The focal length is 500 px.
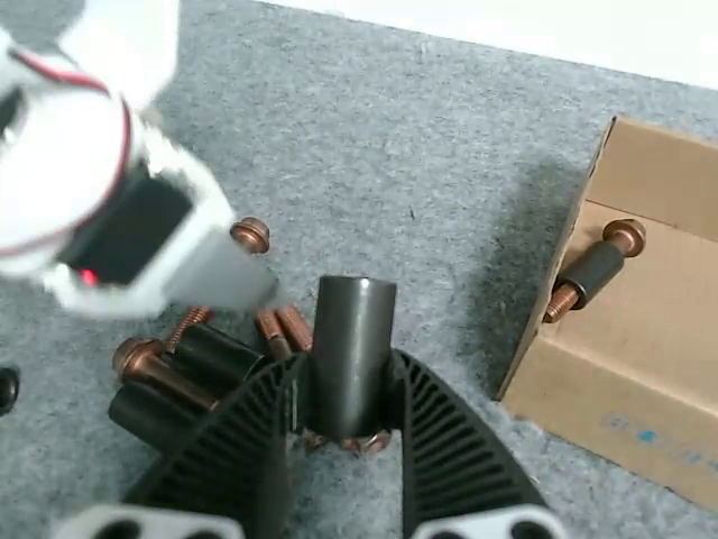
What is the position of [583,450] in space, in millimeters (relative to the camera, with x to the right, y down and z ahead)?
(77, 66, 185)

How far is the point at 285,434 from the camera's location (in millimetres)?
103

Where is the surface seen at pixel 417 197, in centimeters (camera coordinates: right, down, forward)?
(2.5, -4.0, 27.5)

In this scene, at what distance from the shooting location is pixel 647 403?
0.153 m

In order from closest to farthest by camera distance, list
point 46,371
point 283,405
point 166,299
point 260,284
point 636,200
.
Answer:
point 283,405 < point 166,299 < point 260,284 < point 46,371 < point 636,200

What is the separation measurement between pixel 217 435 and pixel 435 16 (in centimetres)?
38.5

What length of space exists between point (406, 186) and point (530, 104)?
12.6 centimetres

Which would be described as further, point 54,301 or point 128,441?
point 54,301

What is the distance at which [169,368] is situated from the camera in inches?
7.51

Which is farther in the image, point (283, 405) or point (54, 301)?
point (54, 301)

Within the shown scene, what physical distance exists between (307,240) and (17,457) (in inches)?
5.59

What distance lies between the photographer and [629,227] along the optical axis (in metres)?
0.237

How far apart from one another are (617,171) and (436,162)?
9.6cm

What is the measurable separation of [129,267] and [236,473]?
0.231 ft

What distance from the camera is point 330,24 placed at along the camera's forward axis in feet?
1.329

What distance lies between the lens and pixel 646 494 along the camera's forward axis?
17.7 centimetres

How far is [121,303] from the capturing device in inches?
5.33

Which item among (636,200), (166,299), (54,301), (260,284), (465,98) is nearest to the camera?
(166,299)

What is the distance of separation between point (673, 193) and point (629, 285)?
57 millimetres

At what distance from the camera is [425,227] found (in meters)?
0.259

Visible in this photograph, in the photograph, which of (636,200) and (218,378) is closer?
(218,378)

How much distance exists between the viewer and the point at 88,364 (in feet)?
0.654

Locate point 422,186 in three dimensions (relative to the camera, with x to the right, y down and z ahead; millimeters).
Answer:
(28, -46, 280)
